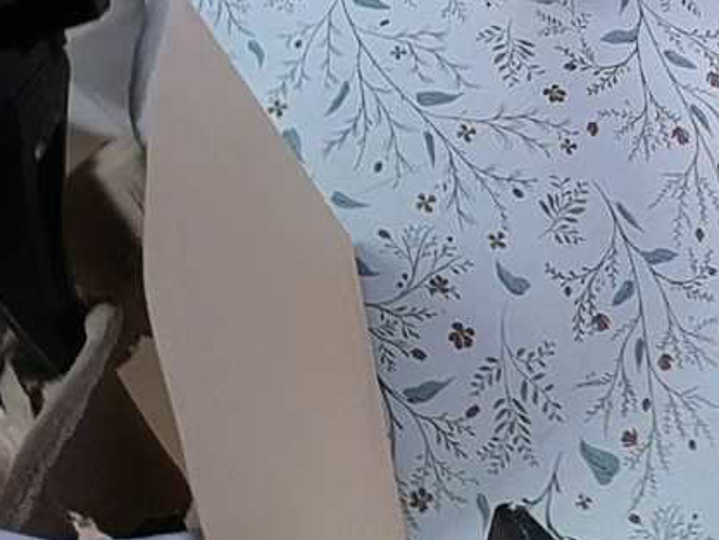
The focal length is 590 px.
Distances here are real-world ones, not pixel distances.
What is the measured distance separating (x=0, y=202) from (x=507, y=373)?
321 mm

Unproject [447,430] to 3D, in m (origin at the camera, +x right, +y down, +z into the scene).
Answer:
(0.054, 0.098, 0.349)

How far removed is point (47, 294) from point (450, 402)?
288 mm

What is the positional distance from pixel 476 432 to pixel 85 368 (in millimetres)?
278

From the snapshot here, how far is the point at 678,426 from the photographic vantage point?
33.7 cm

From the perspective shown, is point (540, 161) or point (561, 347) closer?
point (561, 347)

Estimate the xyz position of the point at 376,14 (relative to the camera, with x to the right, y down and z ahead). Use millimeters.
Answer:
(16, -206, 446)

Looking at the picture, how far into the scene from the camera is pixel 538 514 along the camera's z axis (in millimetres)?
329

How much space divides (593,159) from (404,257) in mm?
157

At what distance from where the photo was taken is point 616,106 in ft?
1.336

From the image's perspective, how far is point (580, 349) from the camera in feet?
1.173

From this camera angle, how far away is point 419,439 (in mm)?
348

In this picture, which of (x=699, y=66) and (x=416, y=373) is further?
(x=699, y=66)

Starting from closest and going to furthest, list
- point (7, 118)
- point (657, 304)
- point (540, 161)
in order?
point (7, 118) < point (657, 304) < point (540, 161)

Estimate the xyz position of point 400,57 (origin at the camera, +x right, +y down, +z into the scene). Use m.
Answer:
(0.033, -0.162, 0.431)

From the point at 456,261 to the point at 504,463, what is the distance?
0.435ft

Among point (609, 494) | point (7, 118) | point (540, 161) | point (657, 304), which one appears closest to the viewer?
point (7, 118)

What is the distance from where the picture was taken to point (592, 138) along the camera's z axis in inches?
15.74

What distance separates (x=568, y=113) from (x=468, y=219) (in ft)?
0.387

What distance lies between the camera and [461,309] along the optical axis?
371mm

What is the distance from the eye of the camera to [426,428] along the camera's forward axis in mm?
350

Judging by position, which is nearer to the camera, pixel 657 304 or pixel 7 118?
pixel 7 118

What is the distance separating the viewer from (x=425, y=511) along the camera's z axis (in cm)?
33.5
